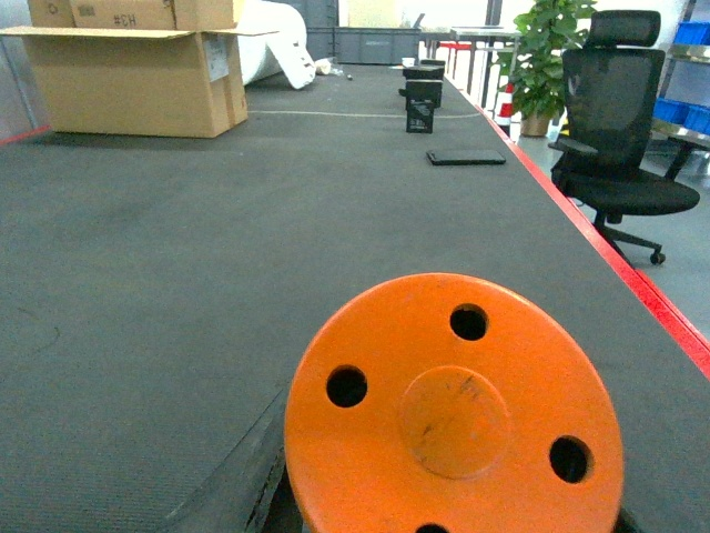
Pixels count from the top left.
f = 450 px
<question>How far into the scene is the surface at (272, 380), counting from the camera?</question>
<answer>Approx. 16.0 inches</answer>
<question>What depth would a depth sensor at the camera report for the orange cap at (453, 411)?</question>
<answer>Approx. 2.7 inches</answer>
<question>is the surface at (382, 210) further away than 10 inches from cam
(yes/no)</question>
<answer>Yes</answer>
<question>hey which is further back, the surface at (27, 224) or the surface at (56, 143)</question>
<answer>The surface at (56, 143)</answer>
